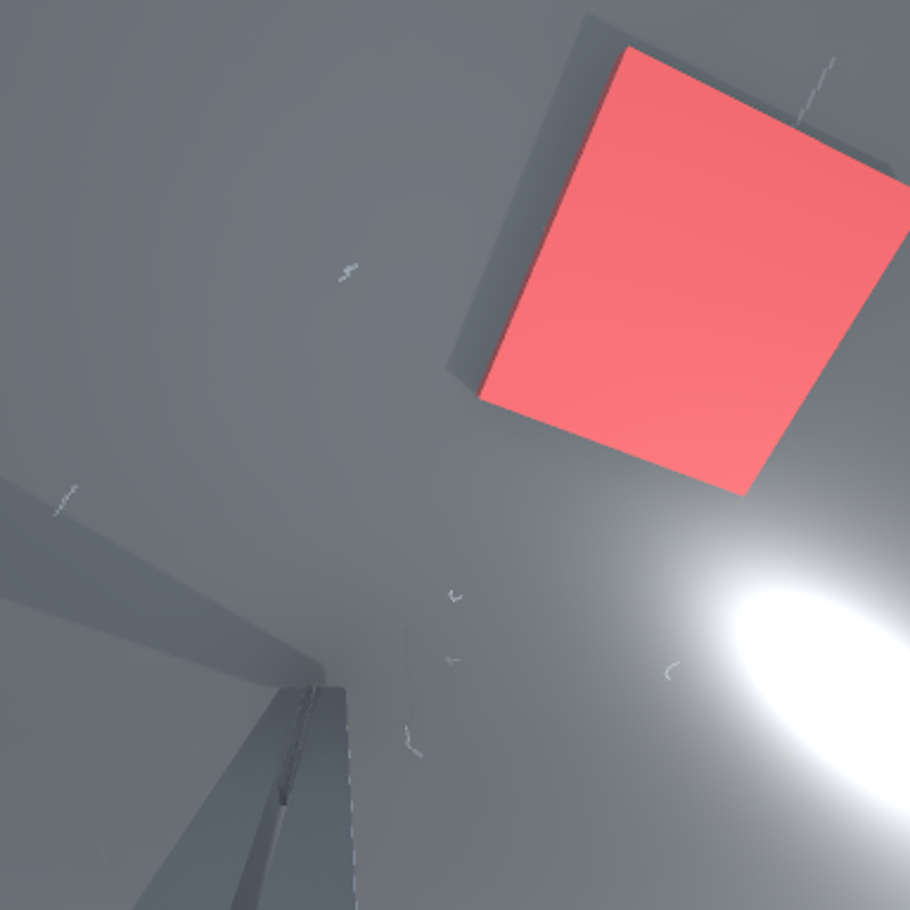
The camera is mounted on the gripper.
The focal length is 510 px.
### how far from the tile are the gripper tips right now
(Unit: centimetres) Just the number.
13.7

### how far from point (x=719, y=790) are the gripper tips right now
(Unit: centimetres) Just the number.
13.1

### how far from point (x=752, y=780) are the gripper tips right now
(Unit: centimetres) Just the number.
13.9

